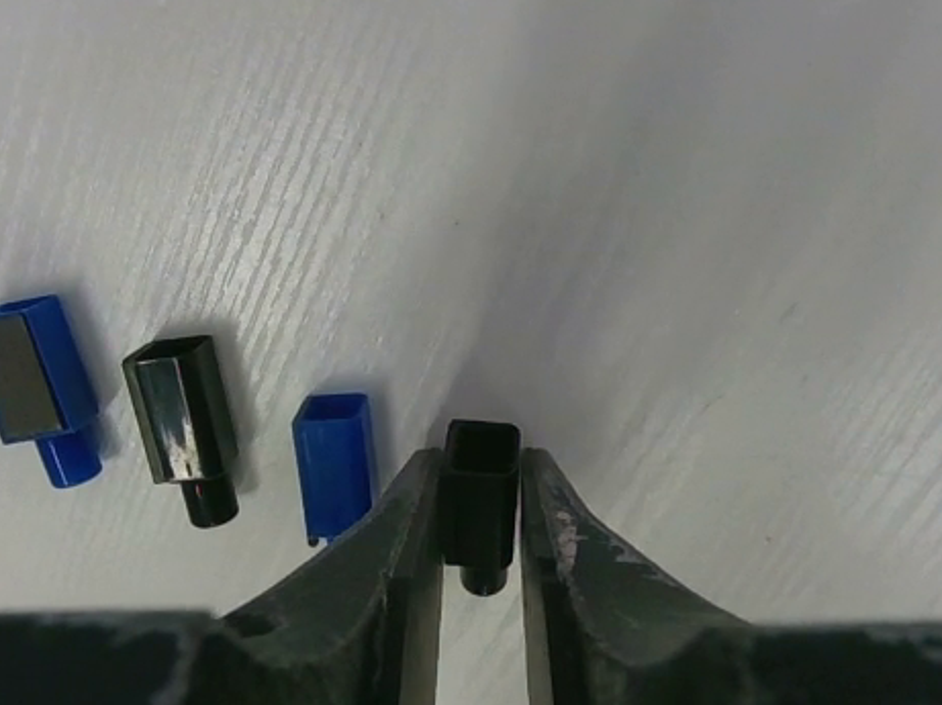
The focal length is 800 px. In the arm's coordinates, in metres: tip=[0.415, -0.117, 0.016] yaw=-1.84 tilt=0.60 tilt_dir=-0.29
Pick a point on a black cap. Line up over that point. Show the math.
Black cap: at (481, 458)
Going straight down, the gripper lands at: (479, 467)
Offset right in the picture ≈ 0.000 m
Offset up in the picture ≈ 0.006 m
Picture right, in the arm's axes = (cos(yaw), sin(yaw)) = (cos(-1.84), sin(-1.84)) = (-0.266, -0.964)
Picture up, in the arm's axes = (-sin(yaw), cos(yaw)) = (0.964, -0.266)
Move = offset right * picture right + offset up * picture up = 0.000 * (-0.266, -0.964) + 0.006 * (0.964, -0.266) = (0.006, -0.002) m
Goal = tip + move = (0.415, -0.117) + (0.006, -0.002) = (0.421, -0.119) m
Length of the move = sqrt(0.006^2 + (-0.002)^2) = 0.006 m
Lined up to begin with (within 0.02 m)? 0.006 < 0.02, so yes
